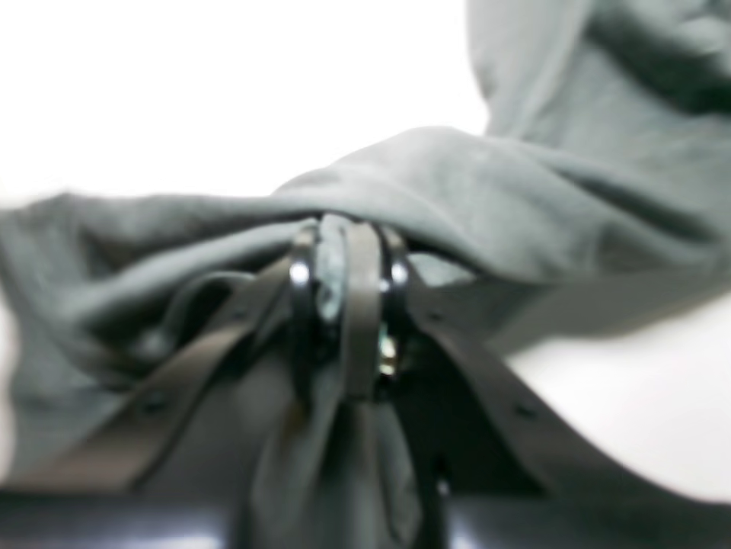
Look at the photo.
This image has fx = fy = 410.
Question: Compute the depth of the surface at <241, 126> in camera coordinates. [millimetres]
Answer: Approximately 247 mm.

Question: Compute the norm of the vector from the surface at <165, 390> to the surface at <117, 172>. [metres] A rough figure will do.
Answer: Approximately 0.24 m.

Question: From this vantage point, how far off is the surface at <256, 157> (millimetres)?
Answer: Approximately 243 mm.

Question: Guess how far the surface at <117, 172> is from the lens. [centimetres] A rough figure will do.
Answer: Approximately 25 cm.

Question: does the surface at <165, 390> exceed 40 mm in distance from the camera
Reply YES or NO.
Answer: YES.

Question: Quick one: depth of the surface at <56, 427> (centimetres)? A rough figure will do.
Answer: Approximately 19 cm.

